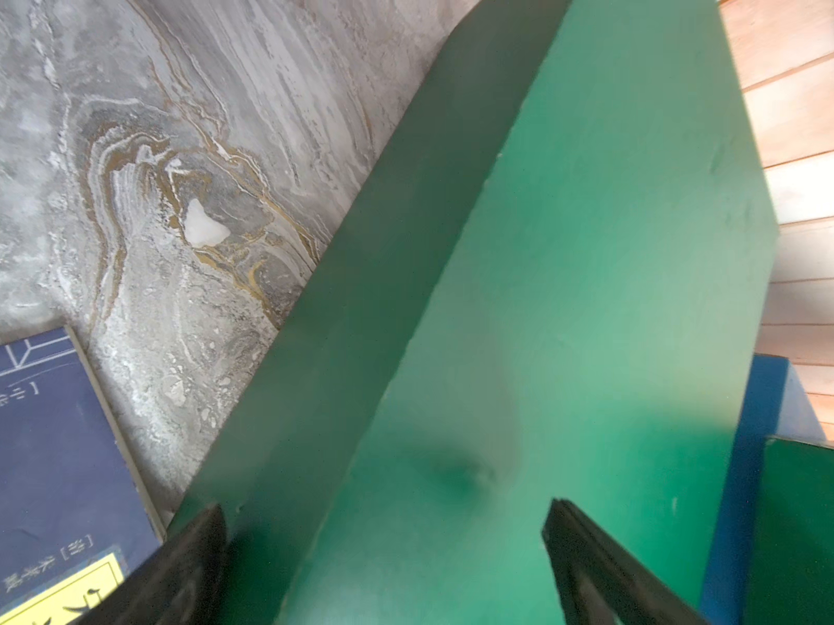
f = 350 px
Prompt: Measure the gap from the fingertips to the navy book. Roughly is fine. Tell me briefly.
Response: Around 6 inches to the navy book.

